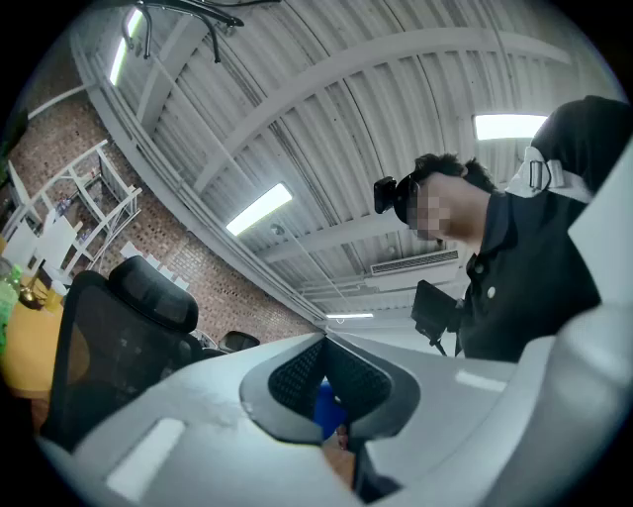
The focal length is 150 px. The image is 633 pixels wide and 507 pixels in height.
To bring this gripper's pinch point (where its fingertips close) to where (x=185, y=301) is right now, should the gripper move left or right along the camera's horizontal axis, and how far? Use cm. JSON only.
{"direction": "left", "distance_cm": 52.2}

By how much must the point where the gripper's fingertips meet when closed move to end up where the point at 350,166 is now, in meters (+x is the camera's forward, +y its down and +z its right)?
(1.438, -1.077, 0.349)

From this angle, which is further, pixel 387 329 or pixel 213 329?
pixel 387 329

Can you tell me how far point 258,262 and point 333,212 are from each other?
1.668m

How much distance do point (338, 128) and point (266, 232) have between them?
1.989 m

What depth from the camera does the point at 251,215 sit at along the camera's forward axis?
1607 millimetres

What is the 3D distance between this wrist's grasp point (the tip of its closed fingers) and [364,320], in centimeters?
428.2

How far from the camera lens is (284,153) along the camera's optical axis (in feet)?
5.105

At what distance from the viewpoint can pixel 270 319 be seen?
3.129m

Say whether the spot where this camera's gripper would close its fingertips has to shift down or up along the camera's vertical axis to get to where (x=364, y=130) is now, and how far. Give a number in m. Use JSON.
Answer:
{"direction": "up", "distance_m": 1.336}

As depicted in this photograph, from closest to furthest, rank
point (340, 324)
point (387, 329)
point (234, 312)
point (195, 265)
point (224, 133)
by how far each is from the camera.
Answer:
1. point (224, 133)
2. point (195, 265)
3. point (234, 312)
4. point (387, 329)
5. point (340, 324)

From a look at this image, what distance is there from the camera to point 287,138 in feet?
4.645

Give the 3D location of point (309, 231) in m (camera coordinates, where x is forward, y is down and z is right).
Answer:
(2.418, -0.405, -0.171)

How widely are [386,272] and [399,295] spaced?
1.282 metres

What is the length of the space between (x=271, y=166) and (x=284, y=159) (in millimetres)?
207

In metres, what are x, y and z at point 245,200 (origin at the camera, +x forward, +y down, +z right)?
(2.145, -0.879, -1.168)

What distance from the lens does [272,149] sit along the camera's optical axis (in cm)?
153.0

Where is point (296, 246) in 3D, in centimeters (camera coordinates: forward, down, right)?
(248.6, -16.5, -39.2)

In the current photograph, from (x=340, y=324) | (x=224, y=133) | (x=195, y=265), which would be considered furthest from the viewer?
(x=340, y=324)

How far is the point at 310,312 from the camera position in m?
3.979

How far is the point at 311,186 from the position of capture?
1826mm

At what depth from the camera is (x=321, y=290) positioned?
3361 mm

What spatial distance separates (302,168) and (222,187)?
139.6 centimetres

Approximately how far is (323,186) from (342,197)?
0.924ft

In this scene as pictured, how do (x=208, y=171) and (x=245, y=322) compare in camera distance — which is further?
(x=245, y=322)

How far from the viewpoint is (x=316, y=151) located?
148.6 cm
